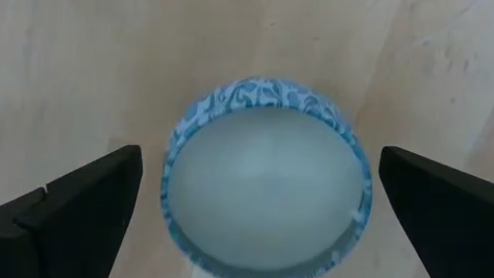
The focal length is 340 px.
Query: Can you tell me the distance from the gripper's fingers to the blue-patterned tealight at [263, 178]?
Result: 0.014 m.
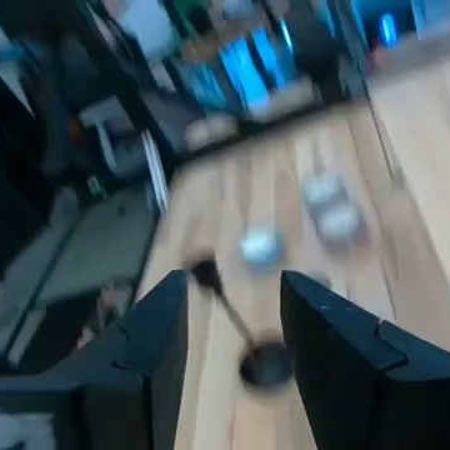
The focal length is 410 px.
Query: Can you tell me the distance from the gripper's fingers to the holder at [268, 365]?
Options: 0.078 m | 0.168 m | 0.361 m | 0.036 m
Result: 0.361 m
